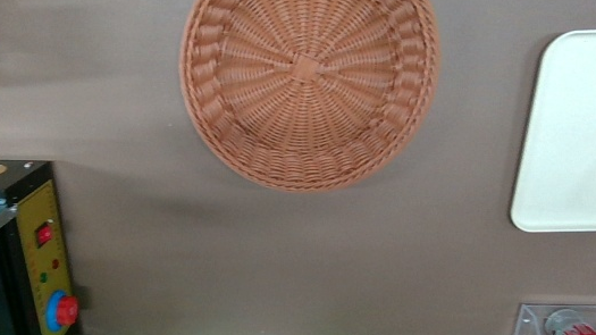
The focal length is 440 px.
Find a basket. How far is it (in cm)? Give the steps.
Pixel: (308, 55)
Edge pixels: (181, 57), (439, 57)
Apparent size = 439 - 181 = 258 px
Actual size: about 29.2 cm
Depth = focal length * actual size / apparent size = 440 * 29.2 / 258 = 49.8 cm
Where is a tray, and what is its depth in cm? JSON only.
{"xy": [576, 140], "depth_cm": 57.8}
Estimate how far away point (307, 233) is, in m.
0.644
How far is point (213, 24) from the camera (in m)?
0.510
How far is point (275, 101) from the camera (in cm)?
56.0
